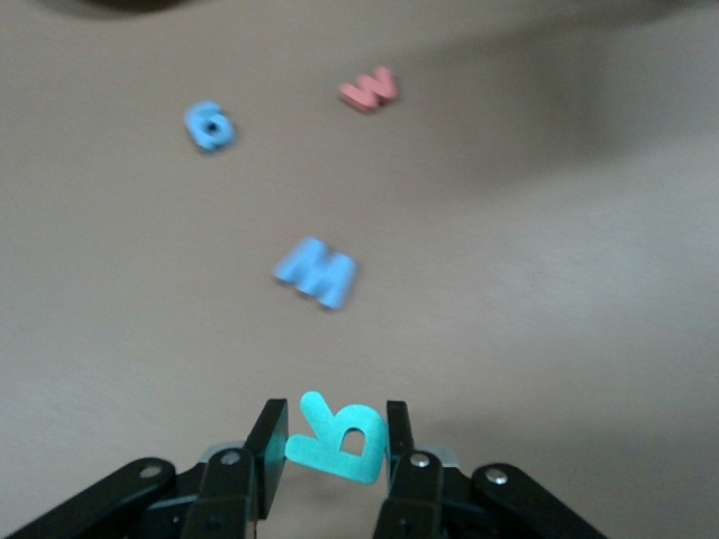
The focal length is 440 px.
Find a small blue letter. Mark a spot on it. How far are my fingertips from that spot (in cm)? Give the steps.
Where the fingertips would meet: at (335, 438), depth ≈ 16.4 cm
Small blue letter: at (320, 454), depth ≈ 14.9 cm
Ahead = object depth − fingertip depth = 14.9 − 16.4 = -1.5 cm
Right of the fingertips ≈ -0.4 cm
Down from the fingertips ≈ 0.0 cm
Straight-line distance = √(ahead² + right² + down²) = √((-1.5)² + (-0.4)² + 0.0²) = 1.6 cm
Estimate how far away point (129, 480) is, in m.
0.105
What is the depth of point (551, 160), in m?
0.278
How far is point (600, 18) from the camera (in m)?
0.318
